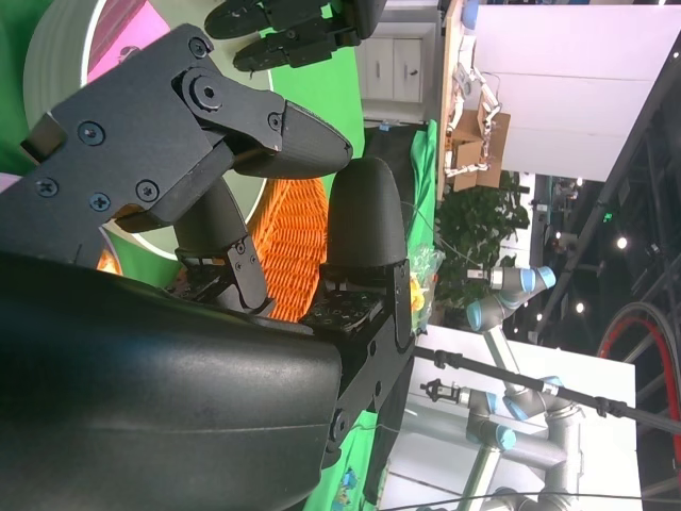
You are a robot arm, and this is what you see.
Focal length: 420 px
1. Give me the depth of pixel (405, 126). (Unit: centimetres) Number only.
142.7
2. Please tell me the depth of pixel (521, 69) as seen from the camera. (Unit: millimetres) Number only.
2354
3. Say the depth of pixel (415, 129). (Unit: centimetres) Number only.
141.1
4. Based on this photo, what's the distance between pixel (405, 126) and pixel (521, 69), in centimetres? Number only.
137.2
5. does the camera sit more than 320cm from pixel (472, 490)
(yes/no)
No.
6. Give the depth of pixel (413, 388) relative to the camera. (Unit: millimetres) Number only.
1613
